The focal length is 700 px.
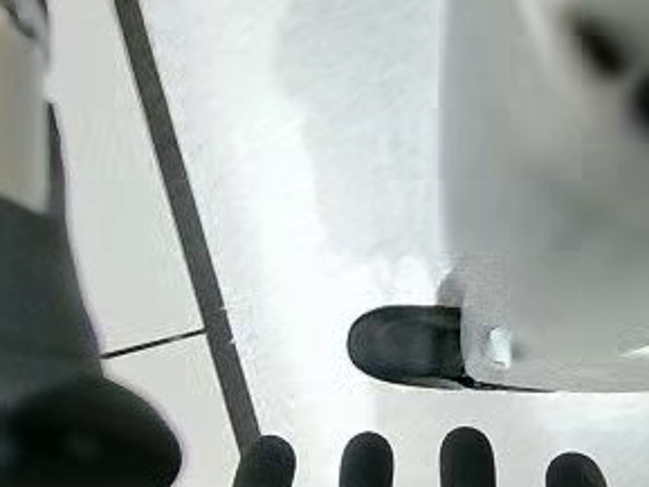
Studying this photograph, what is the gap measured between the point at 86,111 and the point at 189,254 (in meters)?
0.14

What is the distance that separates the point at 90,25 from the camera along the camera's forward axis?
18.72 inches

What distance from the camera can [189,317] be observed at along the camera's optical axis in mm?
479

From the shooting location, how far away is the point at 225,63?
578 millimetres

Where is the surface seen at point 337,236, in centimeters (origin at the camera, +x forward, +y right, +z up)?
(55.6, 1.2, 0.4)

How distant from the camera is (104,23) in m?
0.49

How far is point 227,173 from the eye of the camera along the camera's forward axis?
574mm

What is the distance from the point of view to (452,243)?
0.54m

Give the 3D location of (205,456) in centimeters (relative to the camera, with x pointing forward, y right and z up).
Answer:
(45.3, -7.6, -13.9)

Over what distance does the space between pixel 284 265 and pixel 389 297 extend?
8.8 cm

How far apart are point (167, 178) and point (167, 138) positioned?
41 mm

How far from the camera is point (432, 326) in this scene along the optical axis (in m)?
0.53

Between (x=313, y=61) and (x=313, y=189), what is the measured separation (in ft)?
0.32

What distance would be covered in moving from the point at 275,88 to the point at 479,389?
285 millimetres

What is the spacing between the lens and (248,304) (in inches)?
22.24

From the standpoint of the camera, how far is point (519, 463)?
0.53m

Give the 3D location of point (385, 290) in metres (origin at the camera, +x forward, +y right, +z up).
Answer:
(0.548, 0.049, -0.038)

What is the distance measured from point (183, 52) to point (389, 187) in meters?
0.19
